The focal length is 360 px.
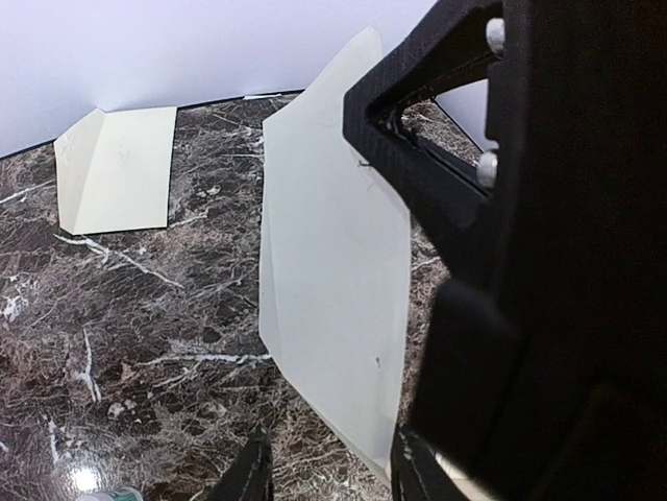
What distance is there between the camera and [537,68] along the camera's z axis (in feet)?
0.115

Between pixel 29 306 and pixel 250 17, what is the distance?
453 mm

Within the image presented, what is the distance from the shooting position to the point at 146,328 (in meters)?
0.294

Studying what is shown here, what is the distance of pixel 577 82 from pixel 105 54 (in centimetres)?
51.3

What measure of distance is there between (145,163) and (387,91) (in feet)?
1.298

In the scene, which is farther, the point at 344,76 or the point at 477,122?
the point at 477,122

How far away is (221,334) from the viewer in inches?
12.17

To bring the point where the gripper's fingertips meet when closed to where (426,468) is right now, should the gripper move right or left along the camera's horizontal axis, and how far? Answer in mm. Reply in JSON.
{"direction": "right", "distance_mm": 20}

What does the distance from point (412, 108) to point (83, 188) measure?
535 millimetres

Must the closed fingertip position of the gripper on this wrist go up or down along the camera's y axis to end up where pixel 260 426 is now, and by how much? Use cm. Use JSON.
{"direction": "down", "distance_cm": 9.2}

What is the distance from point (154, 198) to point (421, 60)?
14.59 inches

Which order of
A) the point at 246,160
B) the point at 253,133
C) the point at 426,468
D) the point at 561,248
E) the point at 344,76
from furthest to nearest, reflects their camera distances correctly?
1. the point at 253,133
2. the point at 246,160
3. the point at 344,76
4. the point at 426,468
5. the point at 561,248

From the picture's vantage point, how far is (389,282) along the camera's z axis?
104mm

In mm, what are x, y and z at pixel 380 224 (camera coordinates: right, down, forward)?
(17, -8, 104)

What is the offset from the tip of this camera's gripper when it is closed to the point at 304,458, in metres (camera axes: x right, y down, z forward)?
(-0.019, 0.118, 0.172)

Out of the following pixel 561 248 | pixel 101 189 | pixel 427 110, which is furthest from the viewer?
pixel 427 110

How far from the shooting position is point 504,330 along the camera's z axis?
0.045m

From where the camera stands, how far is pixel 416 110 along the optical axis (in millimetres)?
594

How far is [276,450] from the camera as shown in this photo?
10.40 inches

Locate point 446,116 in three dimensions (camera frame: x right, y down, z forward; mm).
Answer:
(228, -253, 609)

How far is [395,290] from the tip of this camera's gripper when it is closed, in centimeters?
4.8

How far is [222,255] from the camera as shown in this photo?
1.158ft

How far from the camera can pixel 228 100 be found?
19.79 inches

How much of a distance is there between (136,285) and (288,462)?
8.46 inches

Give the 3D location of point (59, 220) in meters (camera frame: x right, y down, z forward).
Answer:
(-0.283, -0.033, 0.309)

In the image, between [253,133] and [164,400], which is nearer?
[164,400]

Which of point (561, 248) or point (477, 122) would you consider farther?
point (477, 122)
